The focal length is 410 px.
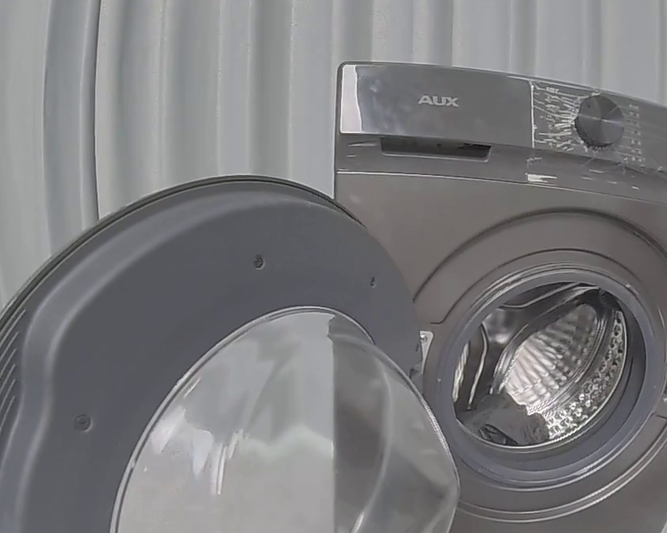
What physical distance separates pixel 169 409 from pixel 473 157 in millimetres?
387

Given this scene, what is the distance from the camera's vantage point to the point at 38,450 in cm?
13.7

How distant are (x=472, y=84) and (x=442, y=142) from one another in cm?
7.4

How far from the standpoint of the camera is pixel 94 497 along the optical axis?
0.511 feet

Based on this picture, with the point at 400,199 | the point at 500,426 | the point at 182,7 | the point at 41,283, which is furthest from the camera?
the point at 182,7

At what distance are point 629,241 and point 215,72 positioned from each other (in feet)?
2.869

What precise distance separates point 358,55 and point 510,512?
952 mm

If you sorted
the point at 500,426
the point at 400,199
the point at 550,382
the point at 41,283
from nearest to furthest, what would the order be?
the point at 41,283, the point at 400,199, the point at 500,426, the point at 550,382

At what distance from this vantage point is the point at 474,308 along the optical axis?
1.530 feet

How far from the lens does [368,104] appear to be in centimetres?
43.2

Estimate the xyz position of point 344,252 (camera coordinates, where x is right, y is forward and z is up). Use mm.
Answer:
(8, 297, 10)

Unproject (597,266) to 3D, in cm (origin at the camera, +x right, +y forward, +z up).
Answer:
(31.9, 44.7, 1.0)

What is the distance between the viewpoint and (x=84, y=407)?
15.4 centimetres

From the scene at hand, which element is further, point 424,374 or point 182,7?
point 182,7

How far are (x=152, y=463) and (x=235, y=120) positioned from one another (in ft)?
2.825

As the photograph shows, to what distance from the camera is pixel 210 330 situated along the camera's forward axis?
0.207 m

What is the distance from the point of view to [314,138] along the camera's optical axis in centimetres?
93.4

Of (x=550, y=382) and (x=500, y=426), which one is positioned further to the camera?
(x=550, y=382)

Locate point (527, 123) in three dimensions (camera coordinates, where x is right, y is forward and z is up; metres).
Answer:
(0.205, 0.417, 0.162)

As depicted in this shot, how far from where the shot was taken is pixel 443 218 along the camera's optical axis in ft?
1.474

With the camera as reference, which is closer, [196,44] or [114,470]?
[114,470]

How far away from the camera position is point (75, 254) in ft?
0.541

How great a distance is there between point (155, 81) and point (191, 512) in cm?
97.3
